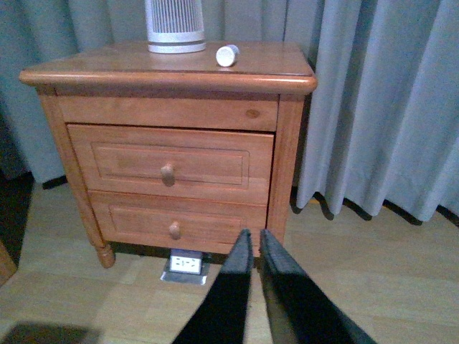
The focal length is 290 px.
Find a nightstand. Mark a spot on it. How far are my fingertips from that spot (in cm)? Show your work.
Where the fingertips would meet: at (252, 239), depth ≈ 10.0 cm
Nightstand: at (176, 143), depth ≈ 51.5 cm
Forward = object depth - fingertip depth = 51.5 - 10.0 = 41.5 cm
Right of the fingertips ≈ -10.4 cm
Down from the fingertips ≈ -8.0 cm
Straight-line distance = √(forward² + right² + down²) = √(41.5² + (-10.4)² + (-8.0)²) = 43.5 cm
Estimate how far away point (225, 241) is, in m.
0.635
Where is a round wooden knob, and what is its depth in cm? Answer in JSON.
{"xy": [168, 175], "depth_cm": 54.5}
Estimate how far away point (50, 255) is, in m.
0.789
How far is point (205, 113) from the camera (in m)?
0.475
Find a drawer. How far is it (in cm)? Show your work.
Location: (222, 166)
Opposite edges: (78, 159), (270, 169)
Apparent size = √((270 - 78)² + (169 - 159)²) = 192 px
Real size ≈ 37.9 cm
Distance = focal length × real size / apparent size = 290 × 37.9 / 192 = 57.2 cm
